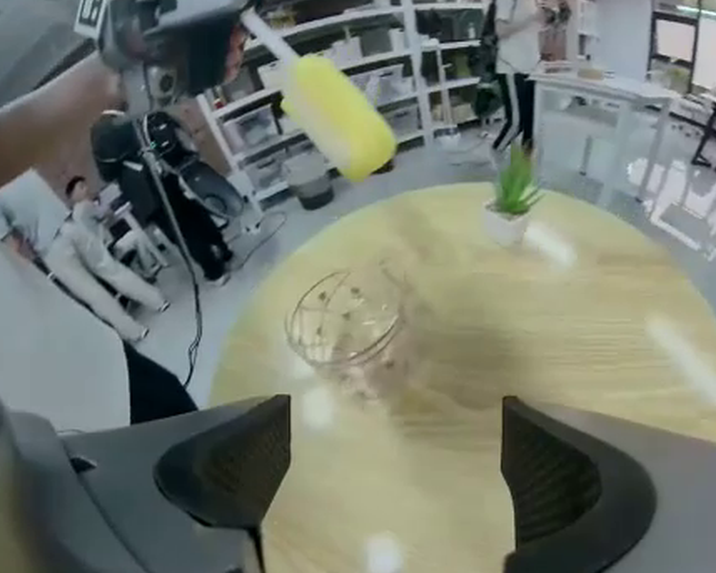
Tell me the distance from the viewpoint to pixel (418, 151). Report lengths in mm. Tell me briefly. From the viewpoint of this photo, pixel (418, 151) is 2508 mm away.
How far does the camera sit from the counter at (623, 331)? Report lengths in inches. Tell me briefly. Measured from the camera, the counter at (623, 331) is 6.3 in away.
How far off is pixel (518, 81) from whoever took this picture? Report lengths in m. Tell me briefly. The depth of pixel (518, 81) is 1.101 m.
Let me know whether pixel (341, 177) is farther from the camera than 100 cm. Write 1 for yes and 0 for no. 1
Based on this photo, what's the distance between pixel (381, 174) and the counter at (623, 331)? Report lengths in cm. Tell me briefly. The segment joining pixel (381, 174) and the counter at (623, 331) has a length of 245.0 cm.
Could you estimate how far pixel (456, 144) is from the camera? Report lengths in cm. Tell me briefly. The range from the camera to pixel (456, 144) is 241.6 cm.
